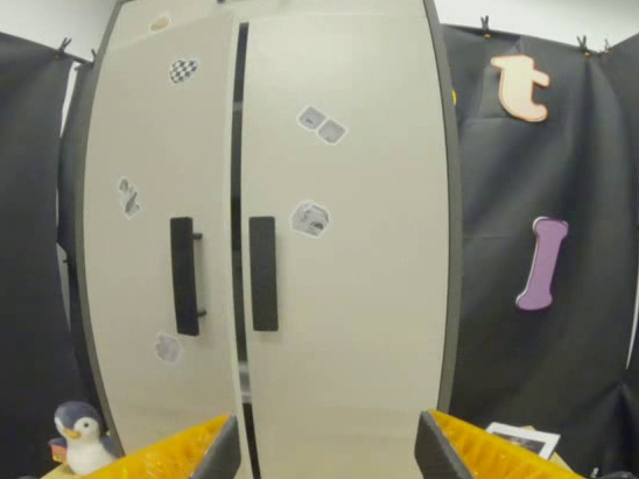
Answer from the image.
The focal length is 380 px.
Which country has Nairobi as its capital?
Kenya

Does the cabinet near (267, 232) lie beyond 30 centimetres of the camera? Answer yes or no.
yes

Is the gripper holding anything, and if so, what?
No, it's holding nothing.

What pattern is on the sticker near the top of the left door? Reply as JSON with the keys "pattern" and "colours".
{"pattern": "checkered", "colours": ["black", "white"]}

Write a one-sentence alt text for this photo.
A pale two-door cabinet with dark handles and a few stickers stands in front of black curtains, with a toy penguin at the lower left.

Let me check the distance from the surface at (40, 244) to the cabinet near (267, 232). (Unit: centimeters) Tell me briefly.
Straight line: 99 centimetres.

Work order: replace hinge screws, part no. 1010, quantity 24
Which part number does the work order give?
Part no. 1010

